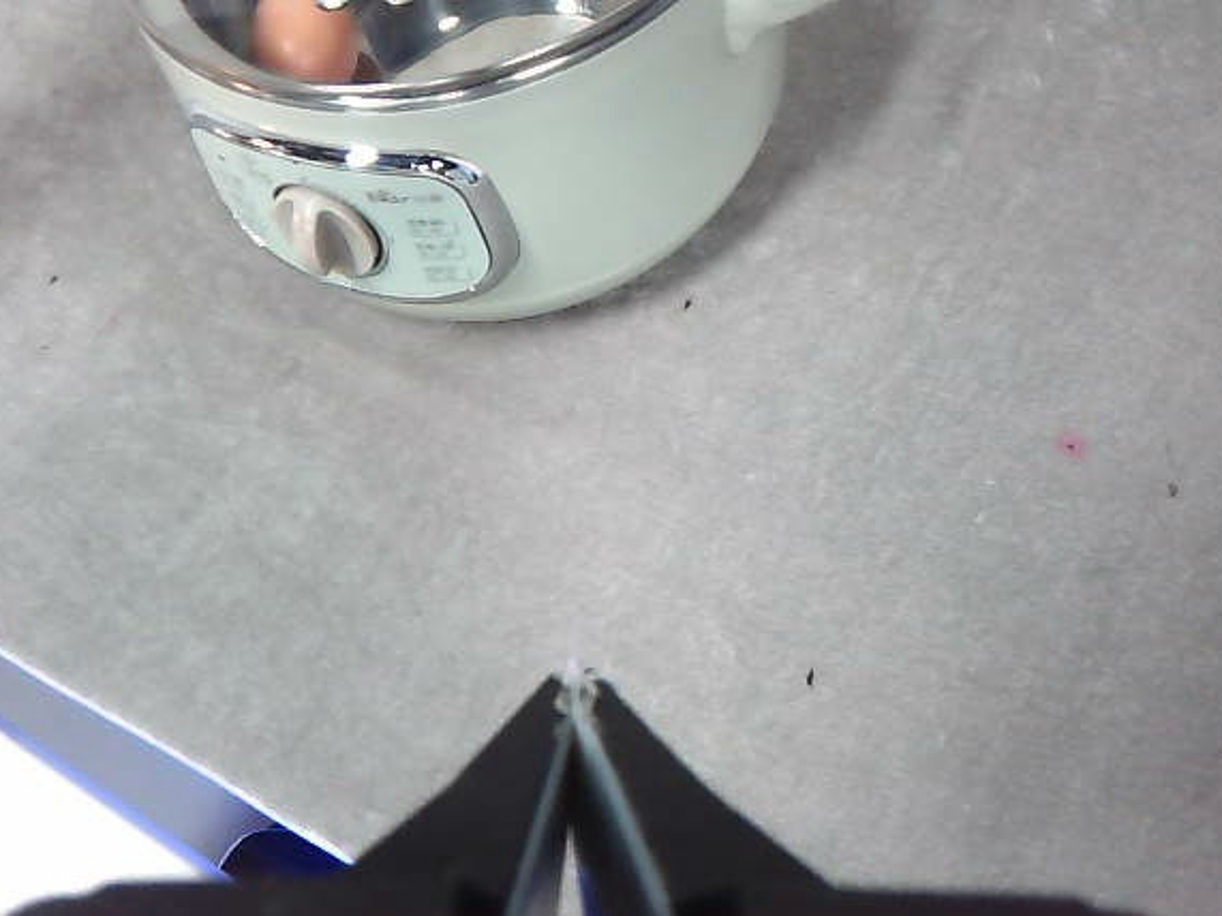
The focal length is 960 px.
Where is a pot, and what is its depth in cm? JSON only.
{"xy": [589, 193], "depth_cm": 33.8}
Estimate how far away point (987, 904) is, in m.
0.058
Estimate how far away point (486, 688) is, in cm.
35.9
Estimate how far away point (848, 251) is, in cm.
40.5
